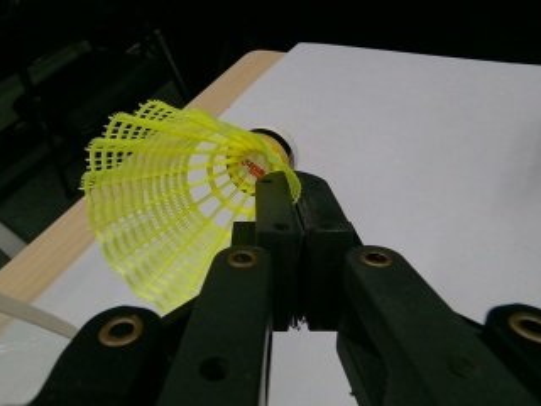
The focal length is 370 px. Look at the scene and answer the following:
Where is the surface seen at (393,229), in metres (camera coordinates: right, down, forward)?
(0.108, 0.023, 0.325)

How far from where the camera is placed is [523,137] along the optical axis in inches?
14.73

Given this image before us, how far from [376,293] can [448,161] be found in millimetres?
348

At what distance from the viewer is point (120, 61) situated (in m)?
1.180

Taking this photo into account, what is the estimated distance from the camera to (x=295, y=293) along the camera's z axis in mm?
87

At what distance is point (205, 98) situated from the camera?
0.560 meters

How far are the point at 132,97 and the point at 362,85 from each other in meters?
0.828

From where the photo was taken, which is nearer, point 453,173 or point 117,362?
point 117,362

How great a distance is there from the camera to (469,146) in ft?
1.241

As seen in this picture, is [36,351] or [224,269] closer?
[224,269]

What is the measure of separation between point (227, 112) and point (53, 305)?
298 millimetres

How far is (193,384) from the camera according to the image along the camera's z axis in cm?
4.7

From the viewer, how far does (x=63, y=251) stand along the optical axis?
1.298ft

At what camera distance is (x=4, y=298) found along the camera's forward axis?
0.218m

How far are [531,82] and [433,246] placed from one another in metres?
0.274

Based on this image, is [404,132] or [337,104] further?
[337,104]

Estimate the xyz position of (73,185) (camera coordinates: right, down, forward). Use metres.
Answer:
(-0.759, -0.068, 1.394)
